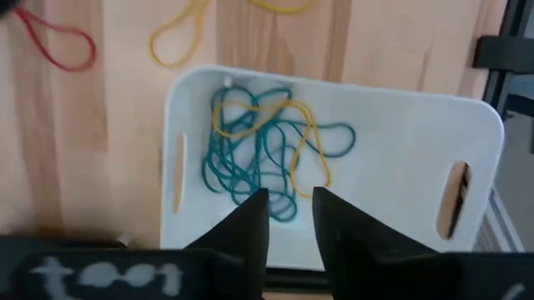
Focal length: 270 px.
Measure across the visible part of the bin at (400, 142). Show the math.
True size ≈ 20.2 cm
Edges: (162, 156), (487, 197)
Size in the image = √((487 − 162)² + (197 − 156)²) = 328 px
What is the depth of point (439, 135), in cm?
23.8
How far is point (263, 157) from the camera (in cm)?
23.6
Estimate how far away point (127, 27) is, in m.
0.213
